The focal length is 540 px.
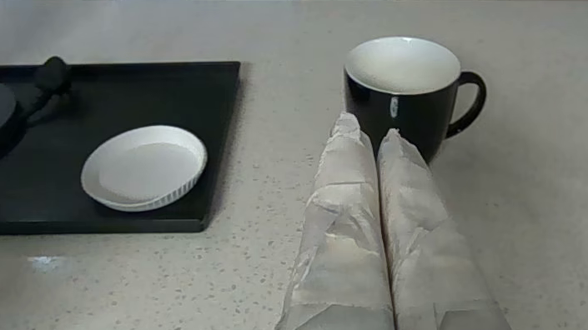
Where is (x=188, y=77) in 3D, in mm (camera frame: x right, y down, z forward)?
(-112, -94, 593)

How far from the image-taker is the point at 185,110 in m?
0.547

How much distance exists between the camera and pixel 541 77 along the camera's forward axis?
22.35 inches

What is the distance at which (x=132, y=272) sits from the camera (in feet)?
1.299

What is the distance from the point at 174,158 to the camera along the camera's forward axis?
481mm

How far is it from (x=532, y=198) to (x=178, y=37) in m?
0.443

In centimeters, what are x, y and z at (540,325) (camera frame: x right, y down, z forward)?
(16.7, 10.8, 34.6)

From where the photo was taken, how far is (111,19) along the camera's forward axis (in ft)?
2.301

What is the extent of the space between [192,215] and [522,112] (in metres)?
0.335

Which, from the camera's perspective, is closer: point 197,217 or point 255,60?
point 197,217

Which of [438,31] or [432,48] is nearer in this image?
[432,48]

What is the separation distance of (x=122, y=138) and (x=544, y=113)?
40.2 cm

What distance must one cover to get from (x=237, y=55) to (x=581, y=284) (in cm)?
42.7

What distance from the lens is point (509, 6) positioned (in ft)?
2.292

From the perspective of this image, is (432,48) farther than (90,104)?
No

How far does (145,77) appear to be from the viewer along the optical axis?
59.6cm

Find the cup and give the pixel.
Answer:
(406, 92)

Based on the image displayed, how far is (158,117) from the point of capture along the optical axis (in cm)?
54.1
